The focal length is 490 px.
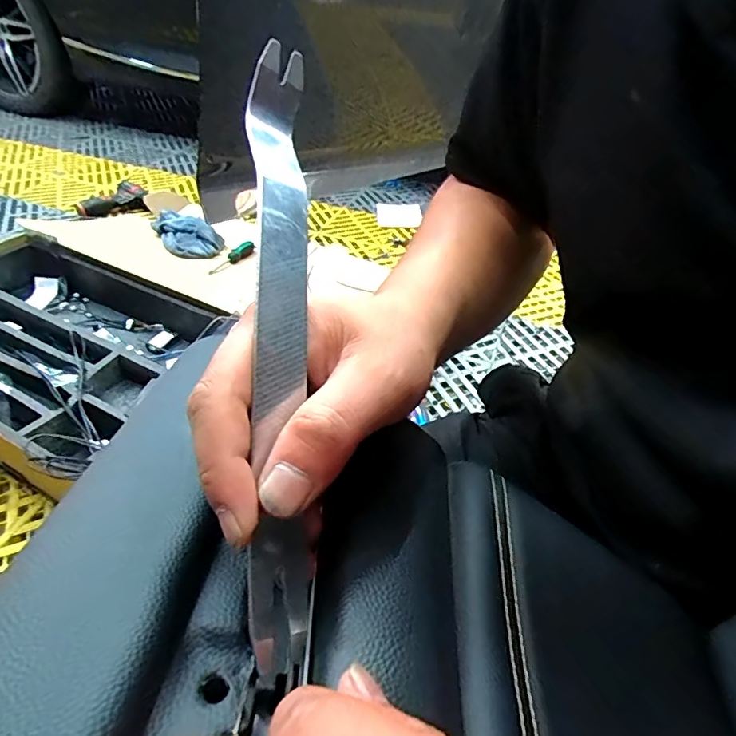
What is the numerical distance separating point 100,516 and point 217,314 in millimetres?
791

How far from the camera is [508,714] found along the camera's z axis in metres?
0.167

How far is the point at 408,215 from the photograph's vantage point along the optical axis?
1.728 metres

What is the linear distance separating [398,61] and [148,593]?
179.7cm

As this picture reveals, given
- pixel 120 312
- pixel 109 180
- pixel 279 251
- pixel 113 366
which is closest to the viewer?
pixel 279 251

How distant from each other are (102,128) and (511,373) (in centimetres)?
259.3

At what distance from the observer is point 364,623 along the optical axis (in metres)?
0.170

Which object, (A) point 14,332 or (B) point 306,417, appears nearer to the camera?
(B) point 306,417

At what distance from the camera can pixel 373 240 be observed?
1.506m

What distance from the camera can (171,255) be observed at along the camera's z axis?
1.309m

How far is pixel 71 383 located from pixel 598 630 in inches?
33.94

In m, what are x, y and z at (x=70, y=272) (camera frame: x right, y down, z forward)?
(-0.687, -0.220, 1.142)

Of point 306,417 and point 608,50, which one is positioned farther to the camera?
point 608,50

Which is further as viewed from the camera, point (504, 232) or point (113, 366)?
point (113, 366)

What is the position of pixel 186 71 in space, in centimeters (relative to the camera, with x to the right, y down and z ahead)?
(-75.7, -123.6, 206.0)

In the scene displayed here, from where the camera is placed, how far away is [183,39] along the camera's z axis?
6.756 feet

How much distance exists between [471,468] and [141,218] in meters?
1.594

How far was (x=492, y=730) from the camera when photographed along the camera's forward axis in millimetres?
162

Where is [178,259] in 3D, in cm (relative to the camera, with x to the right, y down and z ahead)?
(-49.5, -28.5, 129.1)

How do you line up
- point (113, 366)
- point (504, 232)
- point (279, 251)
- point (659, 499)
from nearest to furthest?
point (279, 251)
point (659, 499)
point (504, 232)
point (113, 366)

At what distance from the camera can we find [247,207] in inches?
34.40

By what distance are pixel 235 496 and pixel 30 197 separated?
6.666ft

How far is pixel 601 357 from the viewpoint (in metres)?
0.253
